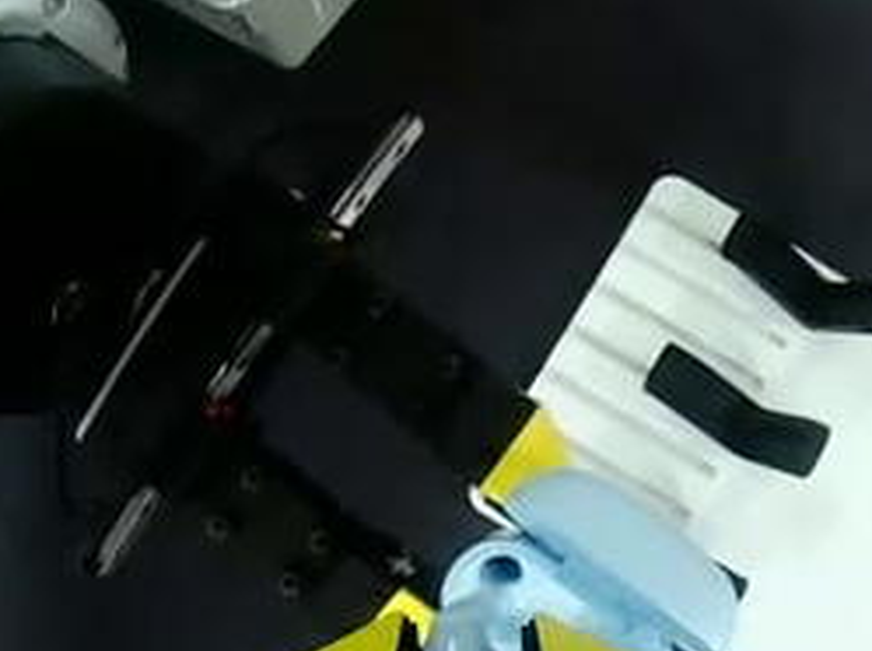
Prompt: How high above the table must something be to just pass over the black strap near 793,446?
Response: Approximately 4.3 centimeters.

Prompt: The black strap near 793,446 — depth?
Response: Approximately 24.5 centimeters.

